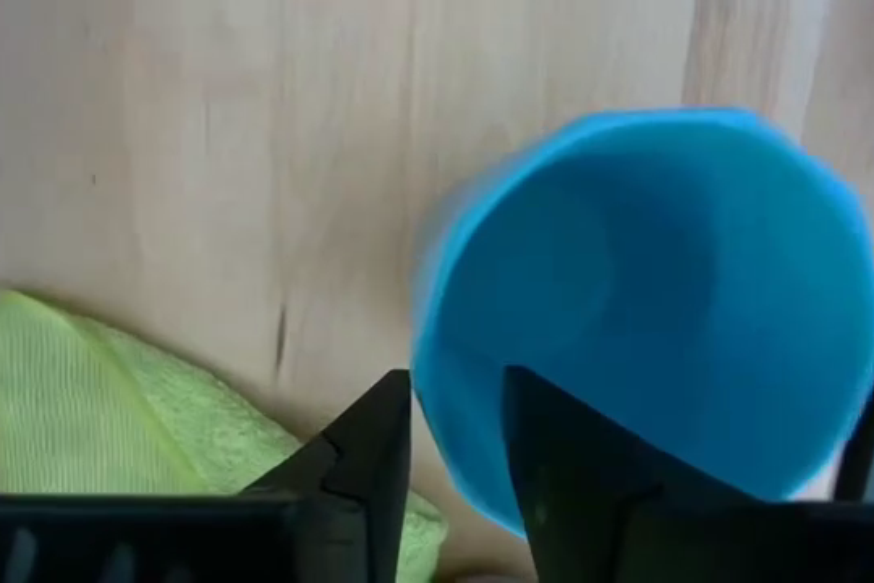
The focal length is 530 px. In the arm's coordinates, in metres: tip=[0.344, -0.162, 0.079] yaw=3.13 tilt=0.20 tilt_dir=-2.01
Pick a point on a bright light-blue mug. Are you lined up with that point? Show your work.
Bright light-blue mug: pixel (653, 308)
Where the gripper would land: (408, 313)
Error right in the image ≈ 0.064 m
Error up in the image ≈ 0.010 m
Image right, in the arm's axes = (cos(yaw), sin(yaw)) = (cos(3.13), sin(3.13)) = (-1.000, 0.012)
Image up, in the arm's axes = (-sin(yaw), cos(yaw)) = (-0.012, -1.000)
Move = error right × image right + error up × image up = 0.064 × (-1.000, 0.012) + 0.010 × (-0.012, -1.000) = (-0.064, -0.009) m
Target = tip + move = (0.344, -0.162) + (-0.064, -0.009) = (0.280, -0.171) m
Distance to move = √((-0.064)² + (-0.009)²) = 0.065 m
Lined up (within 0.02 m)? 0.065 ≥ 0.02, so no
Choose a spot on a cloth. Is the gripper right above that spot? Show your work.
Cloth: pixel (118, 404)
Where the gripper would land: (408, 313)
Error right in the image ≈ -0.101 m
Error up in the image ≈ -0.028 m
Image right, in the arm's axes = (cos(yaw), sin(yaw)) = (cos(3.13), sin(3.13)) = (-1.000, 0.012)
Image up, in the arm's axes = (-sin(yaw), cos(yaw)) = (-0.012, -1.000)
Move = error right × image right + error up × image up = -0.101 × (-1.000, 0.012) + (-0.028) × (-0.012, -1.000) = (0.101, 0.027) m
Target = tip + move = (0.344, -0.162) + (0.101, 0.027) = (0.445, -0.135) m
Distance to move = √(0.101² + 0.027²) = 0.105 m
Lined up (within 0.02 m)? 0.105 ≥ 0.02, so no
